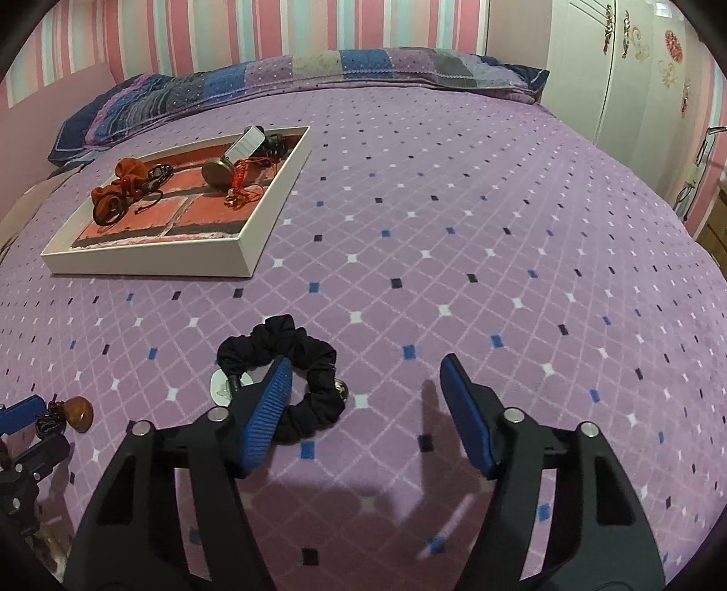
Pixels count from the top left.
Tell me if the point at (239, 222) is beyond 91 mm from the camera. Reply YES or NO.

YES

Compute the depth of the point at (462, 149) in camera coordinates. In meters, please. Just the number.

0.339

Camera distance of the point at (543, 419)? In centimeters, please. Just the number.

11.1

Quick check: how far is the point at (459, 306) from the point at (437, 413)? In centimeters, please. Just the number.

7.0

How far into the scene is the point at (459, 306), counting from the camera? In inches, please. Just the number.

6.5

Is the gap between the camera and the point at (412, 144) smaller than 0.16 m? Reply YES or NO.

NO

